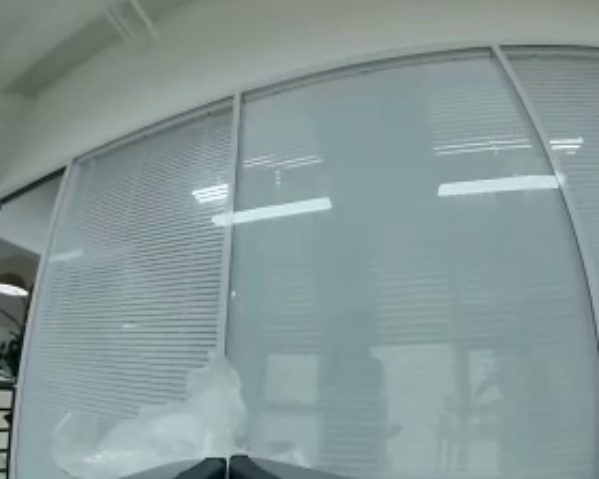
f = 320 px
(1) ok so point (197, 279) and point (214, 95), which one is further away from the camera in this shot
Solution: Point (214, 95).
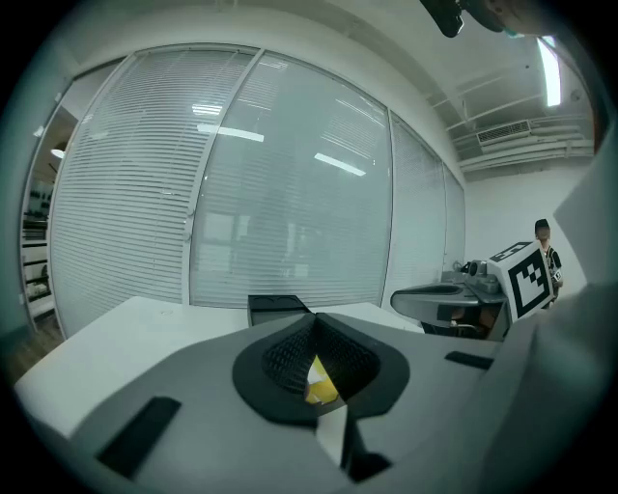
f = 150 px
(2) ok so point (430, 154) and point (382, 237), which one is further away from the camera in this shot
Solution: Point (430, 154).
